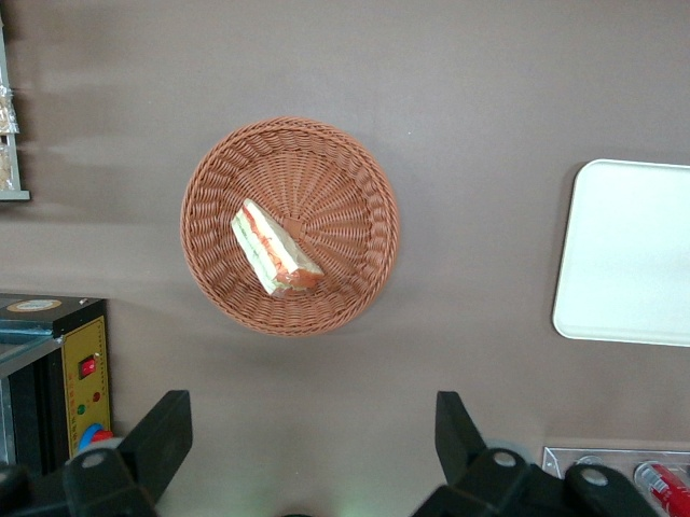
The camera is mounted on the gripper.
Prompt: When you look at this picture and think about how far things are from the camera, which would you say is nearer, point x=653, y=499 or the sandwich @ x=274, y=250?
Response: The sandwich @ x=274, y=250, I think.

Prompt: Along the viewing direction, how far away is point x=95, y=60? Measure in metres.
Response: Point x=95, y=60 sits about 0.573 m away.

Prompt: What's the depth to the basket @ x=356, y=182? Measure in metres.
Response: The depth is 0.583 m.

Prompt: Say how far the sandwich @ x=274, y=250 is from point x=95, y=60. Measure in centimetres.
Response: roughly 37.4 cm

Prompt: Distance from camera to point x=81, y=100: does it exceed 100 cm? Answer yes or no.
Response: No

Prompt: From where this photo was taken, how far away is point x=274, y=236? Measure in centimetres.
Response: 52.4 cm, roughly.

